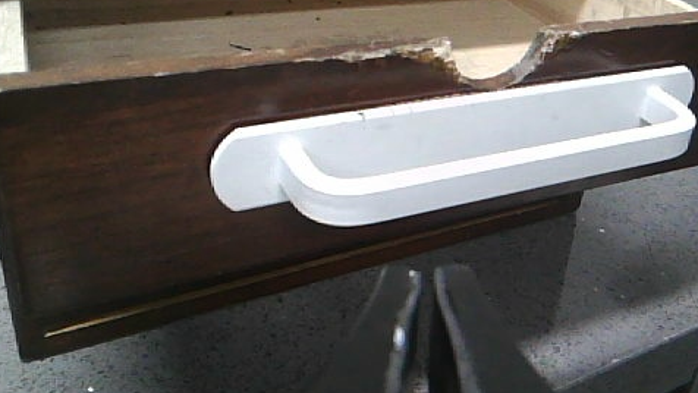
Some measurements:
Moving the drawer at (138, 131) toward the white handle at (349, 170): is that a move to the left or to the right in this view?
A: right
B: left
A

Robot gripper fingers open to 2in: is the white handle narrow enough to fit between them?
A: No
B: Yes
B

